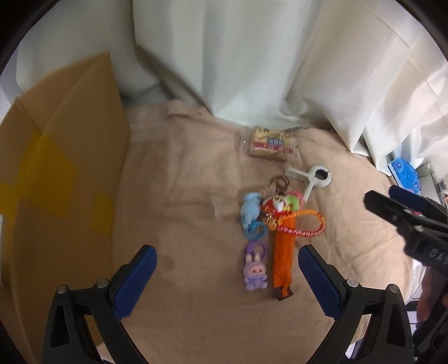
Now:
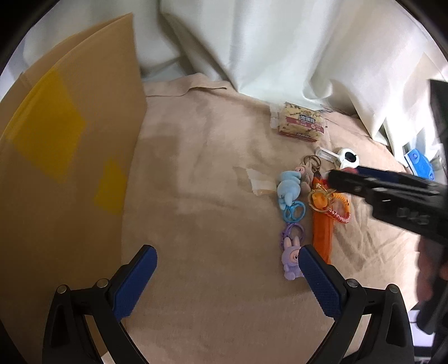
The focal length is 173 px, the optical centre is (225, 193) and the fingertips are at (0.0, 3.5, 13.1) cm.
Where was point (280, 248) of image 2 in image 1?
[242, 263]
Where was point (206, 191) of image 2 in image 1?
[180, 213]
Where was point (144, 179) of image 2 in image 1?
[129, 203]
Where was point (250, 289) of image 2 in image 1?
[216, 297]
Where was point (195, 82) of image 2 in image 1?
[172, 109]
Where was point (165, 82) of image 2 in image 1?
[146, 108]
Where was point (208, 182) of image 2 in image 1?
[182, 205]
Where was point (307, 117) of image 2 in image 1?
[275, 139]
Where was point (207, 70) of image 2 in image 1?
[184, 96]
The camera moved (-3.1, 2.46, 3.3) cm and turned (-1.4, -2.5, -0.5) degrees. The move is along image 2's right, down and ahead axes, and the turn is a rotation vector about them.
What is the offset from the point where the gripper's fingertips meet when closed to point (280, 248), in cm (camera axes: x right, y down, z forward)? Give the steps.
Match in image 1: (242, 263)
Lens distortion: too large to triangulate
Depth ~ 18.9 cm
Right of the camera ~ 6.4 cm
Down from the camera ~ 6.5 cm
From the fingertips = (right, down, depth) - fingertips = (6.4, 6.5, 18.9) - (0.0, 3.5, 13.1) = (6.4, 3.0, 5.8) cm
If I closed now, would that point be between the fingertips? no
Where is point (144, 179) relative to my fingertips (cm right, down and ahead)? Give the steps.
Match in image 1: (129, 203)
Lens distortion: too large to triangulate
Depth ~ 19.6 cm
Right of the camera ~ -10.1 cm
Down from the camera ~ -1.7 cm
From the fingertips = (right, down, depth) - fingertips = (-10.1, -1.7, 19.6) - (0.0, 3.5, 13.1) = (-10.1, -5.2, 6.5) cm
If I closed now, would that point be between the fingertips? no
